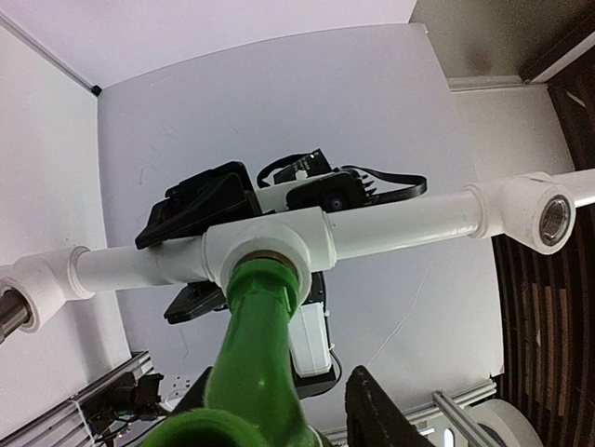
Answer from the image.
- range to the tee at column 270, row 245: 13.2cm
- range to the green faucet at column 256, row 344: 7.9cm
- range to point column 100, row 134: 74.3cm
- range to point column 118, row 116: 76.4cm
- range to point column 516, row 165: 136.3cm
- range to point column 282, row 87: 76.3cm
